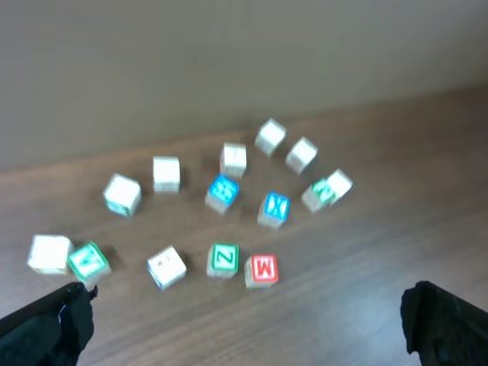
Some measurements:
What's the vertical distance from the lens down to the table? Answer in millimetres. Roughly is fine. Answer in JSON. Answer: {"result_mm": 388}
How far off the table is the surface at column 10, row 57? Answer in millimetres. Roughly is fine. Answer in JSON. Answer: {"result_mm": 160}
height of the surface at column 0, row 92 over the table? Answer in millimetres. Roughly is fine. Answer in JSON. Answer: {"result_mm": 122}
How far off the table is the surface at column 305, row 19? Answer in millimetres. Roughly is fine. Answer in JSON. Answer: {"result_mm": 185}
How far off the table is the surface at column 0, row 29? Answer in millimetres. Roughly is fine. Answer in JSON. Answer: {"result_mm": 186}
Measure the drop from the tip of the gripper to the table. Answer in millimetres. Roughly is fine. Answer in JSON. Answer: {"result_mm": 292}
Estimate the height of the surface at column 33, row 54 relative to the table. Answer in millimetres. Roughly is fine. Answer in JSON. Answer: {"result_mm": 161}
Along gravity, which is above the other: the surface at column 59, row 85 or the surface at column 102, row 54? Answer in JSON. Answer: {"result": "surface at column 102, row 54"}
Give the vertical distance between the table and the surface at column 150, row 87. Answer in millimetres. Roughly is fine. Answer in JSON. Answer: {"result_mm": 105}
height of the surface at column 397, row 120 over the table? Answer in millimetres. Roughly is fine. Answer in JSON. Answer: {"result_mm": 0}
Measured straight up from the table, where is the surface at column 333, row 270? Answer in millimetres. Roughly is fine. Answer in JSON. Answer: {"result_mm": 0}
